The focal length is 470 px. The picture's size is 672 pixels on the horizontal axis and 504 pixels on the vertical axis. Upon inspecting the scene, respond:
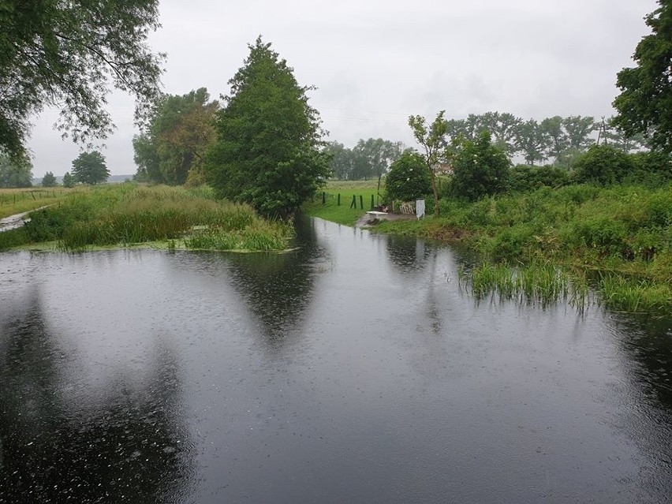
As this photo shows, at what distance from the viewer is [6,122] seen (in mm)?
16984

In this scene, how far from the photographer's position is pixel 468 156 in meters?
25.5

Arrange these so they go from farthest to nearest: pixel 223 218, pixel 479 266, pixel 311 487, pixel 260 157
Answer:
pixel 260 157 > pixel 223 218 > pixel 479 266 > pixel 311 487

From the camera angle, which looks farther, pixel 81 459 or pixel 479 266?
pixel 479 266

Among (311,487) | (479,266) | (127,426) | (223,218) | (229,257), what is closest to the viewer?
(311,487)

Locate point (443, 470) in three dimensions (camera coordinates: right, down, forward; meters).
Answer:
(1.06, 2.15, 4.59)

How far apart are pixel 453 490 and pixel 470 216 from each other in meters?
17.8

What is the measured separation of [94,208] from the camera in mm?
24234

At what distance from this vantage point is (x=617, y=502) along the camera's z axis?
13.7ft

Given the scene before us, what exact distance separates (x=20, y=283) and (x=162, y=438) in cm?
986

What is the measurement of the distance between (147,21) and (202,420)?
15.1m

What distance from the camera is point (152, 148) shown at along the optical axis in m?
74.6

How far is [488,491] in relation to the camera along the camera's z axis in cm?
430

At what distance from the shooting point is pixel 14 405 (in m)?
5.92

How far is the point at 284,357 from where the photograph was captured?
7.41m

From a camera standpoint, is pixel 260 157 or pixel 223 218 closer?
pixel 223 218

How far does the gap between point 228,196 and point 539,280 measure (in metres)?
23.8

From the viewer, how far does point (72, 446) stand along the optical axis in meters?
4.98

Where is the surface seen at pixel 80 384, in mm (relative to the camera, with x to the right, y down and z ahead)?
(-3543, 1840, 6480)

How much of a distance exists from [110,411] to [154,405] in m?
0.51

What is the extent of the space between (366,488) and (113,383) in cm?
402

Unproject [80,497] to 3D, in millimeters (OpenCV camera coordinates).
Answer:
(-2310, 2213, 4211)

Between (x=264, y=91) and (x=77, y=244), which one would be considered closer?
(x=77, y=244)
